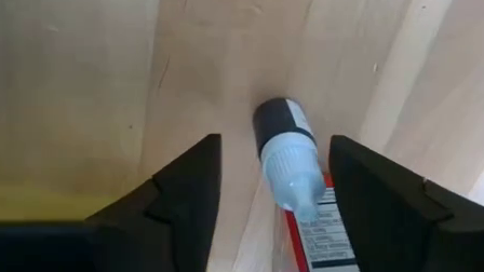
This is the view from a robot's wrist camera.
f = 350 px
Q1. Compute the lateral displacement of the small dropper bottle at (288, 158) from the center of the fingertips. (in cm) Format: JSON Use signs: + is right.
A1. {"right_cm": 0.1}

